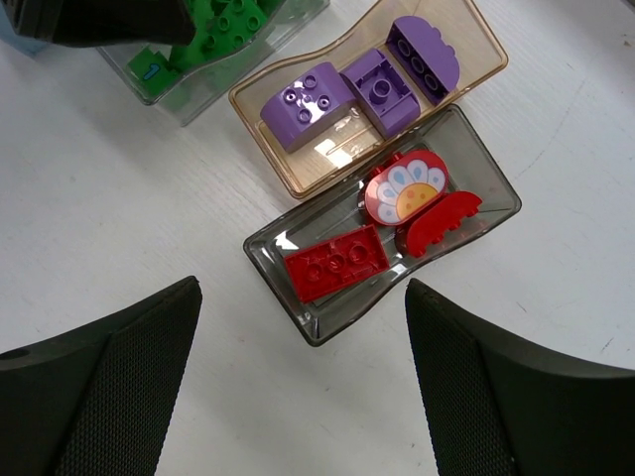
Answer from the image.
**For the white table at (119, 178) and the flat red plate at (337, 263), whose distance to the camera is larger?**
The white table.

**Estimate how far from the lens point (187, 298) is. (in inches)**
Roughly 5.3 in.

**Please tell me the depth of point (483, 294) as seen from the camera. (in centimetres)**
Roughly 30.6 cm.

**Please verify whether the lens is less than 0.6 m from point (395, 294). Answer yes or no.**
Yes.

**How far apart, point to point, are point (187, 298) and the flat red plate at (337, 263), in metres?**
Roughly 0.139 m.

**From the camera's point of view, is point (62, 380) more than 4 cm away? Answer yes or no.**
Yes.

